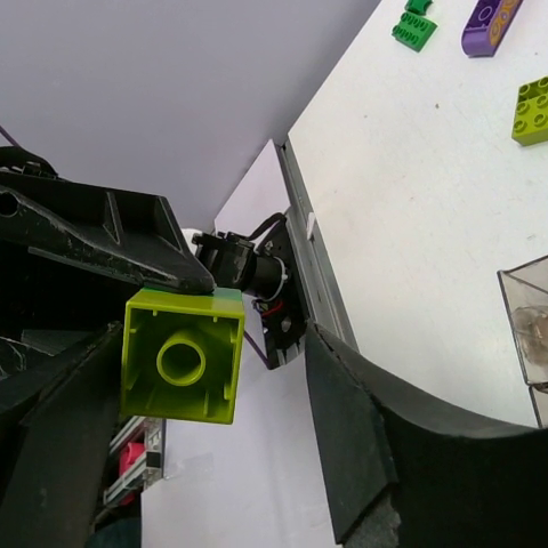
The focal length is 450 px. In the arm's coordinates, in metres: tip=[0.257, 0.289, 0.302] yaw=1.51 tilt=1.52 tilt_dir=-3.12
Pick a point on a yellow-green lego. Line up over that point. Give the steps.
Yellow-green lego: at (540, 114)
Going straight down, the gripper lands: right of the picture
Offset right in the picture ≈ 0.058 m (measured in the arm's xy plane; from this camera angle, the point appears left of the landing spot)
Offset up in the picture ≈ 0.238 m
Picture right, in the arm's axes = (cos(yaw), sin(yaw)) = (cos(1.51), sin(1.51)) = (0.061, 0.998)
Picture up, in the arm's axes = (-sin(yaw), cos(yaw)) = (-0.998, 0.061)
Move = offset right × picture right + offset up × picture up = 0.058 × (0.061, 0.998) + 0.238 × (-0.998, 0.061) = (-0.234, 0.072) m
Target = tip + move = (0.257, 0.289) + (-0.234, 0.072) = (0.023, 0.361) m
Length of the move = √((-0.234)² + 0.072²) = 0.245 m
Lined up before moving (within 0.02 m)? 0.245 ≥ 0.02, so no
